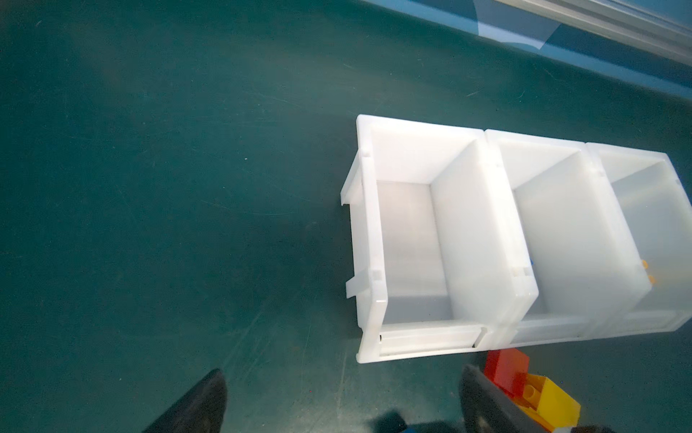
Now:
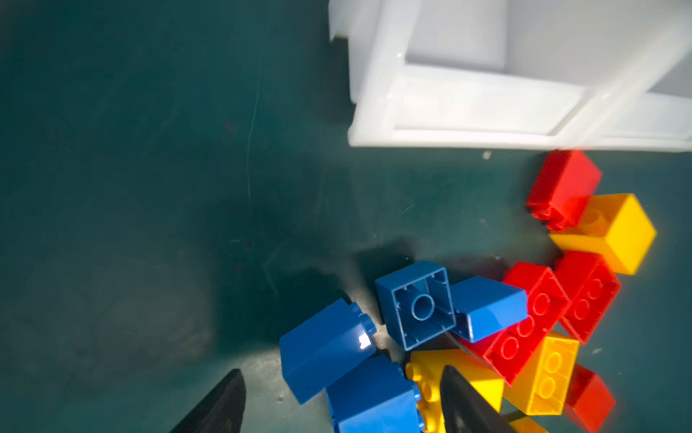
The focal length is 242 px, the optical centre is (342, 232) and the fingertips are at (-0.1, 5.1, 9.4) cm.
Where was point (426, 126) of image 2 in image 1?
[396, 352]
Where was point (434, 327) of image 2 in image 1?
out of view
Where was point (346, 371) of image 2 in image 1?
out of view
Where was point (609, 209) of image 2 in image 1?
[538, 387]
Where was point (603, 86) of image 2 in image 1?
[490, 326]
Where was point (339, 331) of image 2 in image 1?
out of view
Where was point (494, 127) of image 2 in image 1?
[437, 347]
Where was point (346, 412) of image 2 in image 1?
out of view
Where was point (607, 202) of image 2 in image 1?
[535, 381]
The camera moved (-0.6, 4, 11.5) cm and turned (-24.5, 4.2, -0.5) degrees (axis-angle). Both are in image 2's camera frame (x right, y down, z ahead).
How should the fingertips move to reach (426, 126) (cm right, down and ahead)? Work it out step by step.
In image 1: (396, 352)
Lens distortion: small, but non-square pixels can throw off triangulation
Estimated depth ~ 9.5 cm
Right of the camera ~ 3.4 cm
Down from the camera ~ -3.9 cm
Offset = (right, down, depth) - fingertips = (3.4, -3.9, 9.5) - (-0.1, 5.1, 9.4) = (3.5, -9.0, 0.1) cm
If I closed now, would that point be between the fingertips? no
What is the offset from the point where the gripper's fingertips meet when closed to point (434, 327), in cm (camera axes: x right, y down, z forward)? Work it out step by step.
In image 1: out of view, so can't triangulate
Estimated depth ~ 12.9 cm
Right of the camera ~ 4.9 cm
Down from the camera ~ 4.7 cm
Offset = (right, down, depth) - fingertips = (4.9, 4.7, 12.9) - (-0.1, 5.1, 9.4) = (5.0, -0.4, 3.5) cm
If I closed now, would that point be between the fingertips? no
